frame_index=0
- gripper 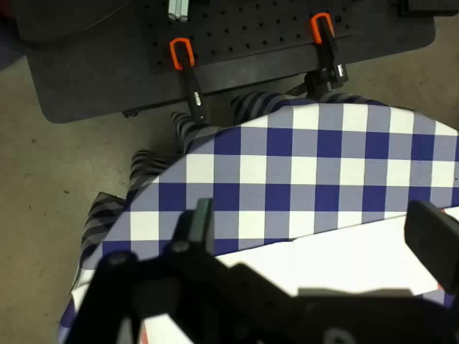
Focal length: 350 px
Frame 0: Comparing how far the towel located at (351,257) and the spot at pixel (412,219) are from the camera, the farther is the towel located at (351,257).
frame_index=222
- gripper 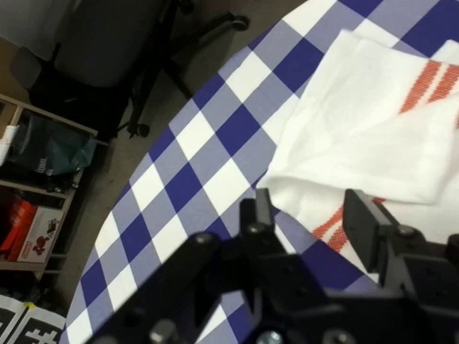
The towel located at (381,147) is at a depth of twenty-six centimetres.
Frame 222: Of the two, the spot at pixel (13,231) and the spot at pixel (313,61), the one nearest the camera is the spot at pixel (313,61).
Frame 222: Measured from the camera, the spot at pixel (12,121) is one hundred sixty centimetres away.
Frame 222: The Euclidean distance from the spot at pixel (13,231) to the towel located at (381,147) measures one hundred eighty centimetres.
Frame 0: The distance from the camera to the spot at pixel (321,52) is fifty-three centimetres.
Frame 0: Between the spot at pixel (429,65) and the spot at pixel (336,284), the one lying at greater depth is the spot at pixel (429,65).
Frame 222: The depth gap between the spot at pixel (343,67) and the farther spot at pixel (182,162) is twelve centimetres.
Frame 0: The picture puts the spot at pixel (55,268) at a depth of one hundred thirty-one centimetres.
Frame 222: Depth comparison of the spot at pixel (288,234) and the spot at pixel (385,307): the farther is the spot at pixel (288,234).
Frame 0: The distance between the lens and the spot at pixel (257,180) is fifty-five centimetres.
